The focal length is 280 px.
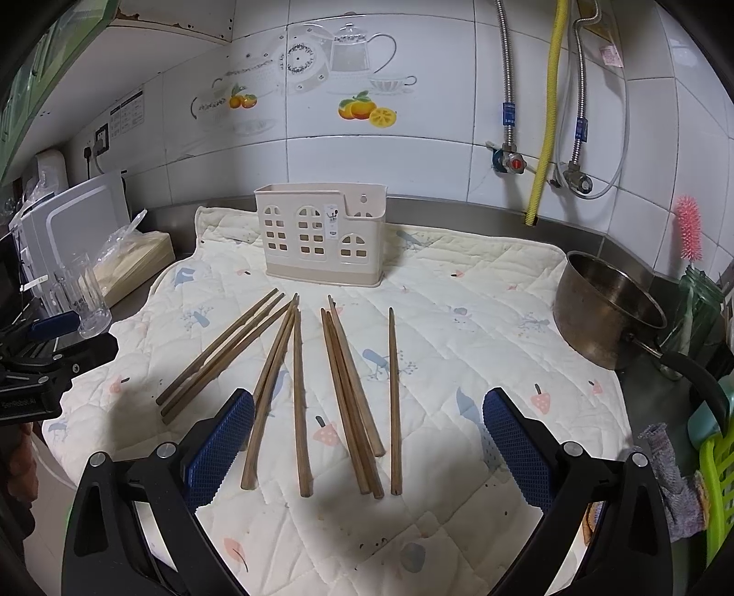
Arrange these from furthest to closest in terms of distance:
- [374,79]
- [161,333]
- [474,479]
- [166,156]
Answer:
1. [166,156]
2. [374,79]
3. [161,333]
4. [474,479]

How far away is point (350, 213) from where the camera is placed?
0.417 m

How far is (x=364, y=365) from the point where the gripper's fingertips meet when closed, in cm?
16.4

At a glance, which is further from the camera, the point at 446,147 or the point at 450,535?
the point at 446,147

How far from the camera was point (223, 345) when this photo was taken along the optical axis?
31.2cm

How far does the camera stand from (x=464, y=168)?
1.392 ft

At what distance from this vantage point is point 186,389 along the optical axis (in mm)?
243

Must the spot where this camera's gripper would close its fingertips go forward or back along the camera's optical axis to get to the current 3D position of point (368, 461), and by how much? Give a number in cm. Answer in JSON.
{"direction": "forward", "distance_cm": 6.6}

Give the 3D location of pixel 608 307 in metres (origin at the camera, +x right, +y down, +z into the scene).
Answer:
(0.280, -0.005, 0.236)

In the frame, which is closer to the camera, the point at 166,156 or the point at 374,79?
the point at 374,79

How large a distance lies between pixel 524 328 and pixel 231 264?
1.624 feet

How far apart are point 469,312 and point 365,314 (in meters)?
0.143

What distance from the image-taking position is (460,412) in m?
0.237

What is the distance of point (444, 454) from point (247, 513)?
6.33 inches

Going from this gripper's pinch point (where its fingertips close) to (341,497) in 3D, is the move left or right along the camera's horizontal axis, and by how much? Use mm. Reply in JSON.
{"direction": "left", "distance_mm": 19}

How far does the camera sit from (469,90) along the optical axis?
34.0 centimetres

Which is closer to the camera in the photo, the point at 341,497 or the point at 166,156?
the point at 341,497

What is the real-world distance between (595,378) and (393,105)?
50.6 cm

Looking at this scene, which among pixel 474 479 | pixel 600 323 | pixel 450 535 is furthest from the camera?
pixel 600 323

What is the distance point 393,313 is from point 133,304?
474 millimetres

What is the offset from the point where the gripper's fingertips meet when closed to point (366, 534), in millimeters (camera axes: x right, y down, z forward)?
(-1, 115, 19)

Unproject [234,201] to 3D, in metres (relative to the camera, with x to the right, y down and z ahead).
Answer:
(-0.266, -0.224, 0.494)

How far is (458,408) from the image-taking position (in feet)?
0.795

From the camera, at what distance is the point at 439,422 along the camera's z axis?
23.0 centimetres

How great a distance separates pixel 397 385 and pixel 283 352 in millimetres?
129

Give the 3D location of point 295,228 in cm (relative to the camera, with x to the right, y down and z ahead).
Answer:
(-10.2, -12.1, 38.9)

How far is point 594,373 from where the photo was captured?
26.3 cm
